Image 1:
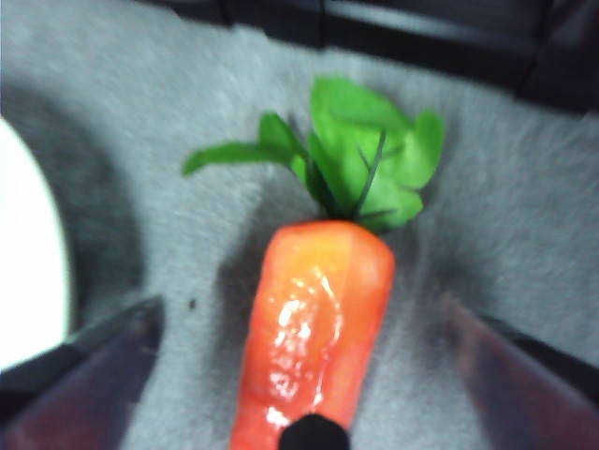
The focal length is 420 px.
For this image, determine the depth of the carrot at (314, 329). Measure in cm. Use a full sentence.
Along the camera's viewing axis, the carrot at (314, 329) is 11.2 centimetres out.

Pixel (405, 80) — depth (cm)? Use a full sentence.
The z-distance from the camera to pixel (405, 80) is 16.0 centimetres.

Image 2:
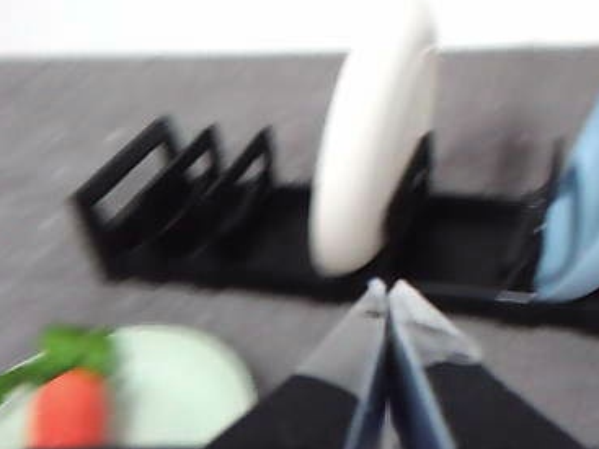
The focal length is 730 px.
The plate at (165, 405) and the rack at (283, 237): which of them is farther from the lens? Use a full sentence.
Seen from the camera, of the plate at (165, 405) and the rack at (283, 237) the further one is the rack.

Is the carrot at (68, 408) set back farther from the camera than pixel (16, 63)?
No

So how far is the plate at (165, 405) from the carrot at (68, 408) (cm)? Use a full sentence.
Measured point to point, the plate at (165, 405) and the carrot at (68, 408) are 5.8 centimetres apart.

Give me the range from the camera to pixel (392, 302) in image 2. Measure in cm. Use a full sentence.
The estimated depth of pixel (392, 302) in image 2 from the camera is 12.2 centimetres.

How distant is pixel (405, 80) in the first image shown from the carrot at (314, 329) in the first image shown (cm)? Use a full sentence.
The distance of the carrot at (314, 329) in the first image shown from pixel (405, 80) in the first image shown is about 10.2 centimetres.

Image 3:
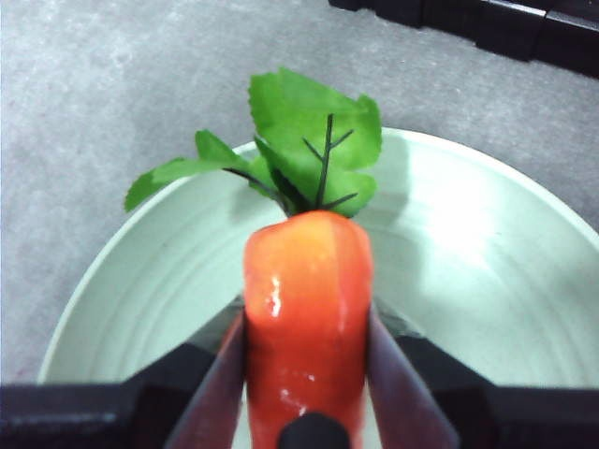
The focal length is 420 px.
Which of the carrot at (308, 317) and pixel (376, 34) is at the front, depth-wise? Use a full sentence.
Between the carrot at (308, 317) and pixel (376, 34), the lens is nearest to the carrot at (308, 317).

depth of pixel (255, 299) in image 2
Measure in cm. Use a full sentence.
The camera depth at pixel (255, 299) in image 2 is 53.8 centimetres.

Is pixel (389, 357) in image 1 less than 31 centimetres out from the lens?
Yes

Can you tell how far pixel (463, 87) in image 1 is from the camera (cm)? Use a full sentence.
The camera sees pixel (463, 87) in image 1 at a depth of 15.7 centimetres.

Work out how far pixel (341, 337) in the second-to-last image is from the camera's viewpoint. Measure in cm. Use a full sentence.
Looking through the camera, pixel (341, 337) in the second-to-last image is about 11.0 centimetres away.

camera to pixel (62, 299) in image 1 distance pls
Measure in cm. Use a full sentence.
The image puts pixel (62, 299) in image 1 at a depth of 13.6 centimetres.

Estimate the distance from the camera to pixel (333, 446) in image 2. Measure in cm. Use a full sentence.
The distance from the camera to pixel (333, 446) in image 2 is 8.2 centimetres.

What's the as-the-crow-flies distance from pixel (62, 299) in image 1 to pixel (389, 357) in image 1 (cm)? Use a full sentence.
The distance from pixel (62, 299) in image 1 to pixel (389, 357) in image 1 is 10.9 centimetres.

